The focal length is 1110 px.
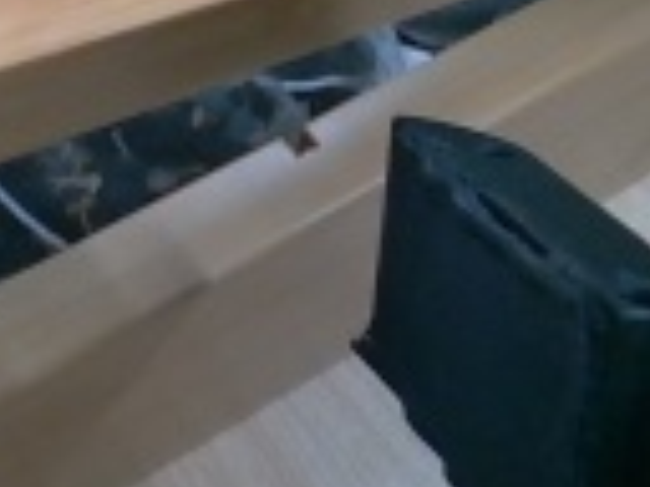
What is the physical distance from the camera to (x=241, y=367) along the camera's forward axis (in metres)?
0.169

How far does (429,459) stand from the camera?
0.662 feet

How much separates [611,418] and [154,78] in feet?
0.126

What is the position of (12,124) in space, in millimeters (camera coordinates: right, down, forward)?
(-22, -8, 78)

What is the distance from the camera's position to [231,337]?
15.3 centimetres

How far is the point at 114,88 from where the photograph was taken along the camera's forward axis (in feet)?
0.269

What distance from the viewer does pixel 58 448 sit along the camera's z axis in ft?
0.483

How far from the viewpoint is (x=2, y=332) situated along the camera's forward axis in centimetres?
12.0

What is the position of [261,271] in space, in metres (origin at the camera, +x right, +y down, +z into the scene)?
(-0.008, 0.003, 0.137)

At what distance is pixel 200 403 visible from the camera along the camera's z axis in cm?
17.2

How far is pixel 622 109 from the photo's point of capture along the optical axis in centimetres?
17.9

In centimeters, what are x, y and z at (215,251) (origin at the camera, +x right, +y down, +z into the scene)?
(-1.3, 0.1, 12.9)

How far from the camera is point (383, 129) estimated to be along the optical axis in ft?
0.461
